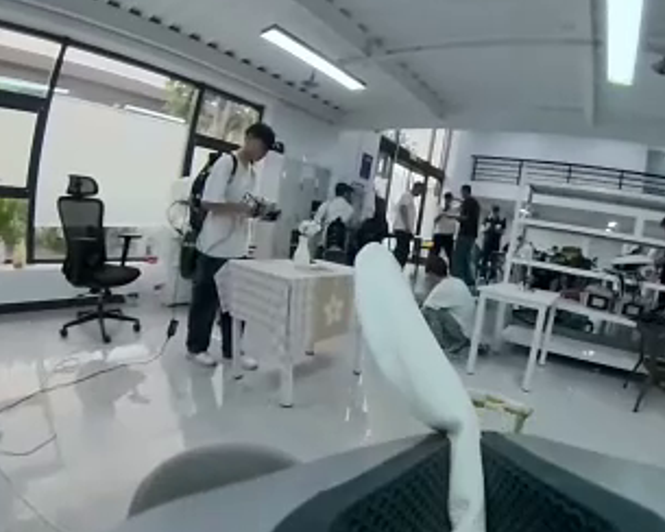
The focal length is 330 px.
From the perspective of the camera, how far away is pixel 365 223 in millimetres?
5396

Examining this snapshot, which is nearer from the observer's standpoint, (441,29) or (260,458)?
(260,458)

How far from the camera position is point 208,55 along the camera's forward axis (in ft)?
11.539

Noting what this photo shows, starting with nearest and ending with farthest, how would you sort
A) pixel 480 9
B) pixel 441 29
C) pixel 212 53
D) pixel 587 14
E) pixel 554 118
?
pixel 587 14 < pixel 480 9 < pixel 441 29 < pixel 554 118 < pixel 212 53

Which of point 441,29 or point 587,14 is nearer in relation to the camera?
point 587,14

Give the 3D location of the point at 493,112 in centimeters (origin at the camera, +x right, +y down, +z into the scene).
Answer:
(183.4, -194.2, 347.8)

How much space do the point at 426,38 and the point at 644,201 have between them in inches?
101.83

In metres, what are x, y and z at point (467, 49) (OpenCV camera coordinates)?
(1.046, -1.967, 2.464)

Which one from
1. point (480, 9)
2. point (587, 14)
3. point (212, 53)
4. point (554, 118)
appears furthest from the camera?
point (212, 53)

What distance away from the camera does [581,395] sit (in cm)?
196.2

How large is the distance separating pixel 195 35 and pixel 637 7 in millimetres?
3926

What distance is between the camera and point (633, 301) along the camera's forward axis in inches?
86.41

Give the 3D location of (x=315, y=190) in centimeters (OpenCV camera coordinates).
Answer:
(-26.2, -103.8, 470.9)

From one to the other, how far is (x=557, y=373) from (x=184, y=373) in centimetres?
300.0

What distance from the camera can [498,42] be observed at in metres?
2.163

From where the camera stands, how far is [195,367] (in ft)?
7.666

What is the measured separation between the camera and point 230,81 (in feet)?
13.195

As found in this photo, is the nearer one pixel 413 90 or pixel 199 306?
pixel 199 306

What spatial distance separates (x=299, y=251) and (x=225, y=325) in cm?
76.7

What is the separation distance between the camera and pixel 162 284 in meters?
3.639

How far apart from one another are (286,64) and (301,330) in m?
3.312

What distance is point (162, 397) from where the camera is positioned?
1.914m

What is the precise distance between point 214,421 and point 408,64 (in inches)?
135.26
